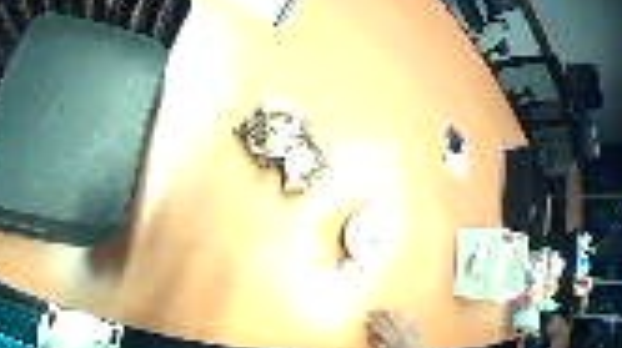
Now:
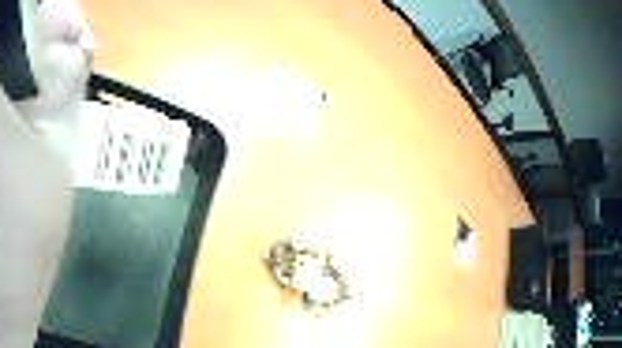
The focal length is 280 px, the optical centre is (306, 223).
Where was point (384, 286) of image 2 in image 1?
[368, 176]
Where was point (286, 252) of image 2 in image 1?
[256, 117]
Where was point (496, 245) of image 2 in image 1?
[490, 161]
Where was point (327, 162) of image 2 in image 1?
[302, 45]
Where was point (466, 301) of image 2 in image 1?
[460, 209]
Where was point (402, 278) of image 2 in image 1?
[388, 172]
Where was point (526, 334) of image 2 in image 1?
[522, 256]
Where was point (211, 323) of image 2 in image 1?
[178, 194]
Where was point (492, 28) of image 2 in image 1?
out of view
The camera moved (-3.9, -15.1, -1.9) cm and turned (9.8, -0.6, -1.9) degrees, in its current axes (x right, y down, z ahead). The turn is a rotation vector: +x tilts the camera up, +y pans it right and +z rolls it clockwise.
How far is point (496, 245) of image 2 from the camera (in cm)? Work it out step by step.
Same point in image 1: (490, 161)
Lens distortion: too large to triangulate
Depth by eye: about 111.0 cm
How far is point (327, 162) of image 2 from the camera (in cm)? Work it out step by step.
Same point in image 1: (302, 45)
Lens distortion: too large to triangulate
Depth by eye: about 62.2 cm
